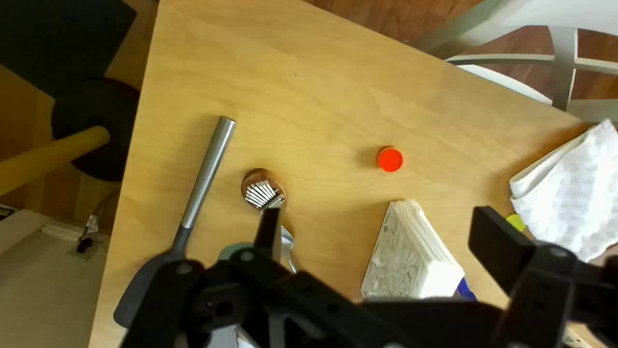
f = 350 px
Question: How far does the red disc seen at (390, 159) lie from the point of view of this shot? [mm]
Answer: Approximately 476 millimeters.

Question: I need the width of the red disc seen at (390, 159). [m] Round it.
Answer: It measures about 0.04 meters.

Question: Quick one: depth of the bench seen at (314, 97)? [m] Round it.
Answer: It's roughly 0.46 meters from the lens.

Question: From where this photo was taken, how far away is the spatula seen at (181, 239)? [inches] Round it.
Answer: The spatula seen at (181, 239) sits about 19 inches away.

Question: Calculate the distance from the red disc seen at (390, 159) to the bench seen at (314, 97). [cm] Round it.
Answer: Around 13 centimeters, point to point.

